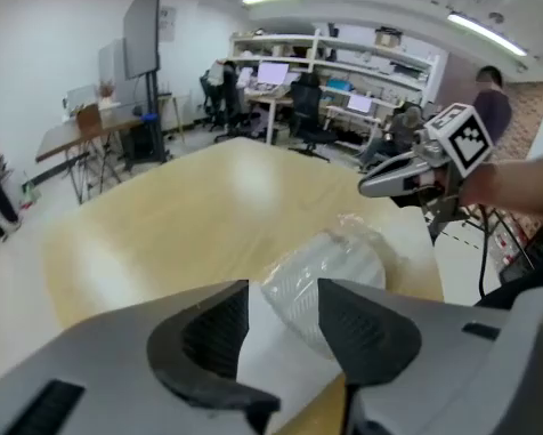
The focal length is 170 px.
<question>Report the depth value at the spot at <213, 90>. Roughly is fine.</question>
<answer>2.30 metres</answer>
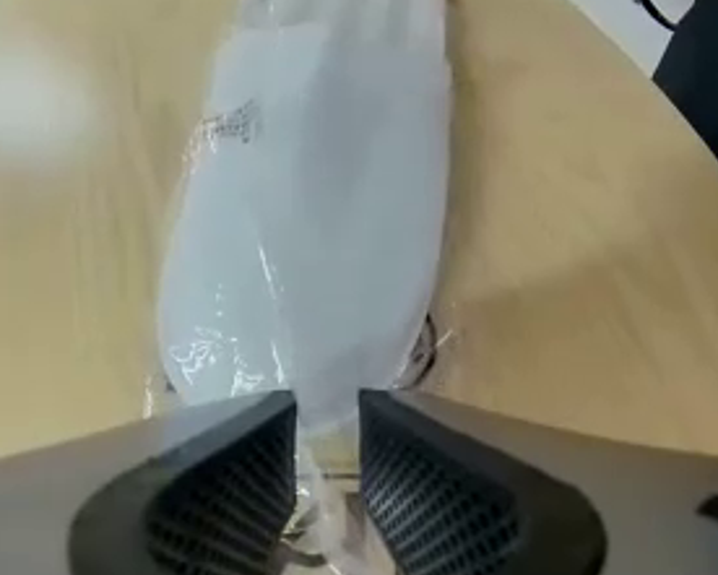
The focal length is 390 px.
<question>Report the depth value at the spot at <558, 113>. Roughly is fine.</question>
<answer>0.18 metres</answer>
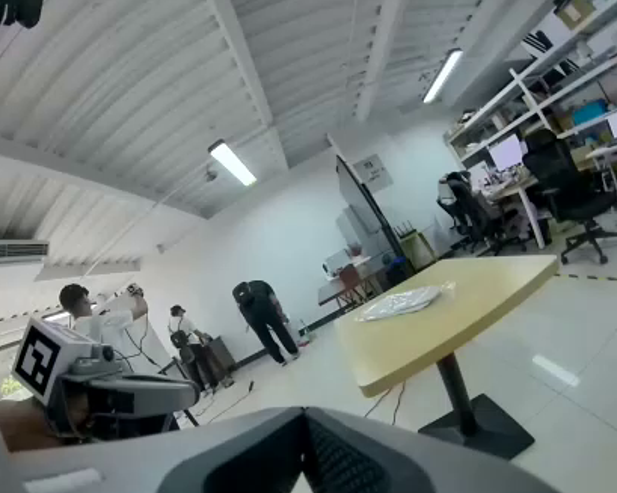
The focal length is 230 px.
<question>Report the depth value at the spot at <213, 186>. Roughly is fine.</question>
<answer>3.55 metres</answer>
